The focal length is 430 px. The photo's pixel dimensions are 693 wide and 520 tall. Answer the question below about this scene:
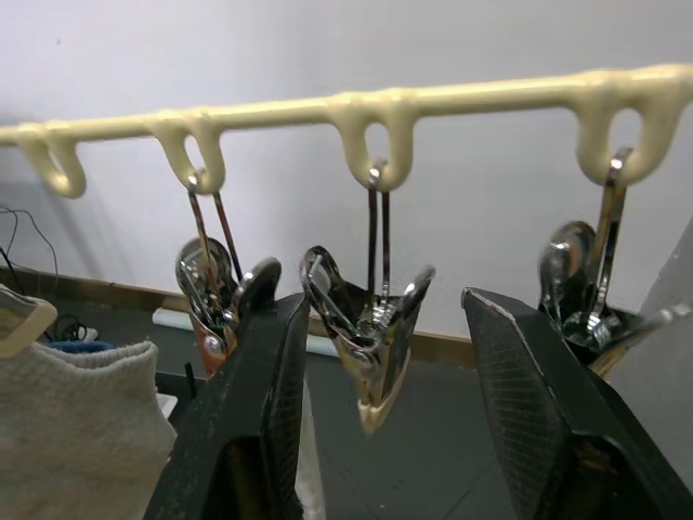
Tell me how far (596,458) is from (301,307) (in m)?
0.060

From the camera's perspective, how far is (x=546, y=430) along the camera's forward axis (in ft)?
0.213

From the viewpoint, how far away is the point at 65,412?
16.9cm

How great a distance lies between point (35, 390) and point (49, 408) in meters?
0.012

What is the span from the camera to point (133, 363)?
188 millimetres

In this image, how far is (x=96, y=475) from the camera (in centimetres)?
19.5

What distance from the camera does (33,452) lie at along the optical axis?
16.8cm

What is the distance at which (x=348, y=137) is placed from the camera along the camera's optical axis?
10.8cm

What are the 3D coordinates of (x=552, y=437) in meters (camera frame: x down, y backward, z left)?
(0.027, -0.063, -0.031)

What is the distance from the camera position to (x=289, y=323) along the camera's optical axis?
0.275 ft

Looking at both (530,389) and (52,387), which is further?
(52,387)

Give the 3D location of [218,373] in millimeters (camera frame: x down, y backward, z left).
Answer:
(20, -71, 22)

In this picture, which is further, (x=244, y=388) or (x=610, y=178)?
(x=610, y=178)

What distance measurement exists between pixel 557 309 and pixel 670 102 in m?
0.053

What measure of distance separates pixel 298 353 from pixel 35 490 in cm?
16.9

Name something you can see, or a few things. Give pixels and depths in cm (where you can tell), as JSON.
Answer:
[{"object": "bare metal clip", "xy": [367, 336]}, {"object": "grey sock", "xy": [76, 416], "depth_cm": 17.4}]

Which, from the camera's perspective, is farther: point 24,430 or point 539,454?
point 24,430

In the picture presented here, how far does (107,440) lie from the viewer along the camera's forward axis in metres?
0.190
